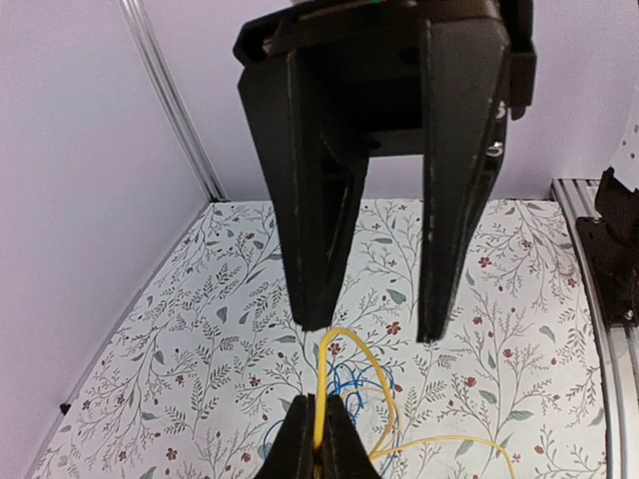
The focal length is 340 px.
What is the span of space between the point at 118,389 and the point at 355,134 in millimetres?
498

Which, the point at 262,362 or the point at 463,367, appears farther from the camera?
the point at 262,362

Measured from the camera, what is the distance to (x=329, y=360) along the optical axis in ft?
1.264

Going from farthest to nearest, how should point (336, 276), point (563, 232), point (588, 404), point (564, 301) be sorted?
point (563, 232) → point (564, 301) → point (588, 404) → point (336, 276)

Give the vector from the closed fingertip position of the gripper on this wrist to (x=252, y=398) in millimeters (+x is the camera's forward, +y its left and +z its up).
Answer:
(274, 76, -143)

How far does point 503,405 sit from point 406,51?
1.142ft

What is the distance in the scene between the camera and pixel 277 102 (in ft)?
0.295

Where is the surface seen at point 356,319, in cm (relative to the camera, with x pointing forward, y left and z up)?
(42.0, -5.1, -10.8)

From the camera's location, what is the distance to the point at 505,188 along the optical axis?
0.568 metres

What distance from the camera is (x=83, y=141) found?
1.538 feet

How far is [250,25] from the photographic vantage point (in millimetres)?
104

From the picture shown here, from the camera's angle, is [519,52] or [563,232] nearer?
[519,52]

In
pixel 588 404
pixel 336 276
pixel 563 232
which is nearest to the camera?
pixel 336 276

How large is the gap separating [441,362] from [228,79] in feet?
1.924

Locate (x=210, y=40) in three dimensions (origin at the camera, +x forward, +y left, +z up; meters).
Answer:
(0.536, 0.195, 0.358)

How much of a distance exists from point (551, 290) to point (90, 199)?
0.713 meters

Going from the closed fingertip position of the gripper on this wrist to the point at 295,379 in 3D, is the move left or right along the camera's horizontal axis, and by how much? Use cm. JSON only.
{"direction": "left", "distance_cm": 2.5}

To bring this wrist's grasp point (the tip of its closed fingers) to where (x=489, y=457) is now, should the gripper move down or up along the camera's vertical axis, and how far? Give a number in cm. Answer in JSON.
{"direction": "down", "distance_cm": 16.3}

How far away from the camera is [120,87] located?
0.526 meters

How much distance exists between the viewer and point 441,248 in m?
0.069

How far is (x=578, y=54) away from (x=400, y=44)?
0.523 m

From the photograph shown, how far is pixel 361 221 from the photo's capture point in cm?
56.5

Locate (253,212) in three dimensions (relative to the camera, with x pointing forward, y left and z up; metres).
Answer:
(0.668, 0.126, 0.045)

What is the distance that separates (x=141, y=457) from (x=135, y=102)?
0.603 m

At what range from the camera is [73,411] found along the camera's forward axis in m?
0.389

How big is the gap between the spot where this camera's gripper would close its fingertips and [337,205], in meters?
0.069

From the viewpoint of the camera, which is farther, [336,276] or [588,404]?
[588,404]
